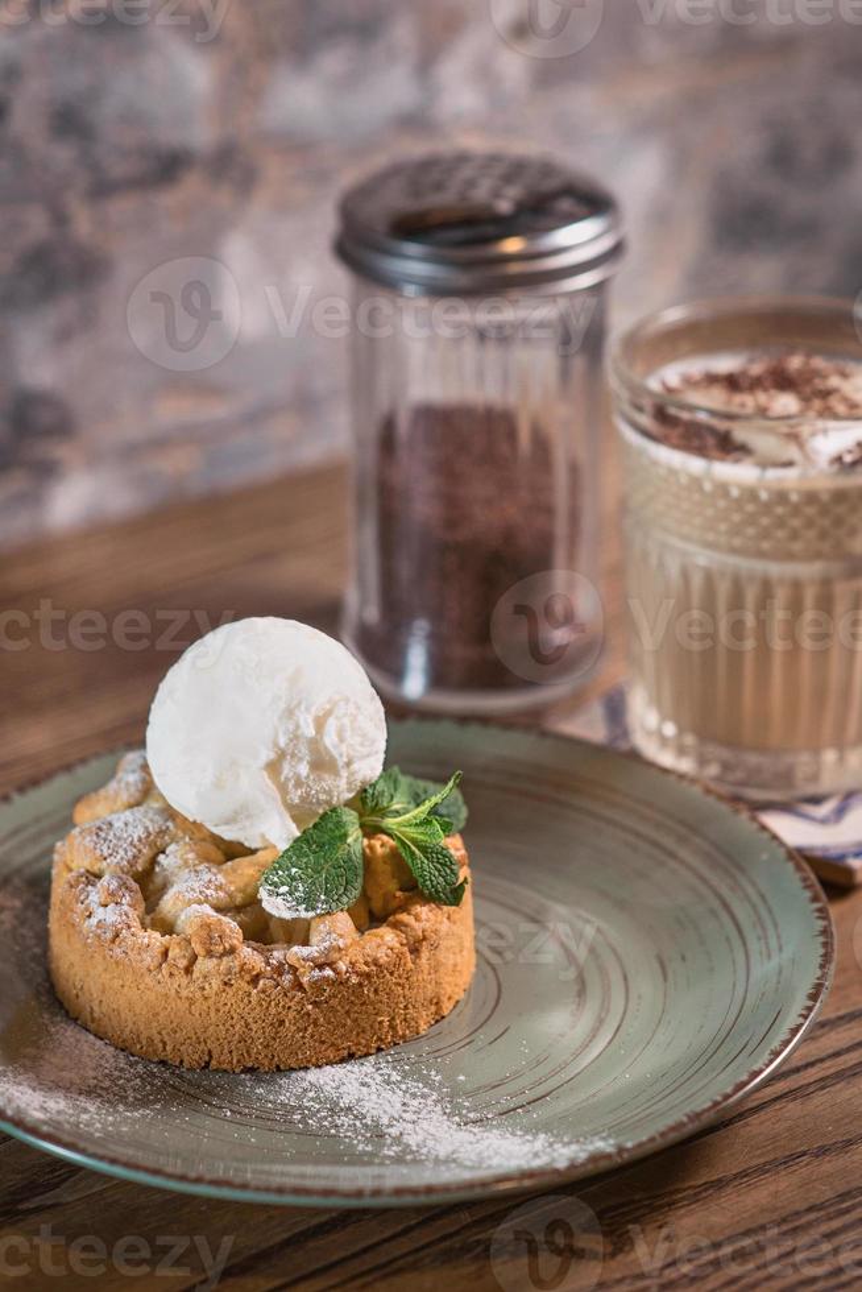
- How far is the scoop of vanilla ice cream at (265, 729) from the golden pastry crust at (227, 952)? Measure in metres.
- I get 0.049 metres.
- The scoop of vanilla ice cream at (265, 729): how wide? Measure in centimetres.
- 5.1 centimetres
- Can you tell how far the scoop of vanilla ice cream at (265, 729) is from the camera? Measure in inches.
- I'd estimate 22.4 inches.
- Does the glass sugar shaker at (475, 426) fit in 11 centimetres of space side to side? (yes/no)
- Yes.
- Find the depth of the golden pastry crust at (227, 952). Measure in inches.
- Looks like 21.9 inches.
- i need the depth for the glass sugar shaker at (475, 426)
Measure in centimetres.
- Maybe 71.6 centimetres.
